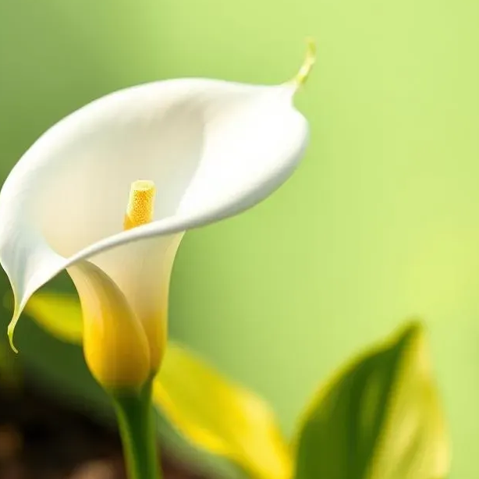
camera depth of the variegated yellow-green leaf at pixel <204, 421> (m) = 0.42
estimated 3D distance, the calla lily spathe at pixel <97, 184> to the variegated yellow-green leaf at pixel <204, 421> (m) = 0.11
